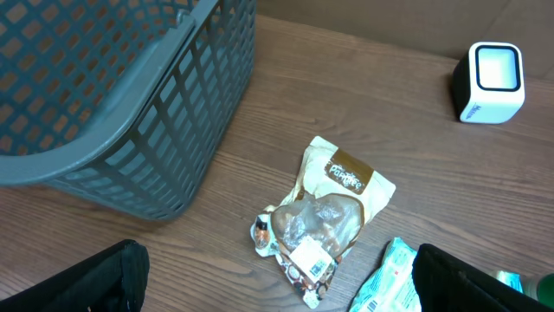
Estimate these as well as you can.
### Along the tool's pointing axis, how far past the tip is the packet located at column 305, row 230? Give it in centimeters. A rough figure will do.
Around 23 cm to go.

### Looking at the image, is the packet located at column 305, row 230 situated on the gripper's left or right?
right

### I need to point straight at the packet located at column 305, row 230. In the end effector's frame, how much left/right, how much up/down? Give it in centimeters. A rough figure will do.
Move 4 cm to the right and 19 cm down.

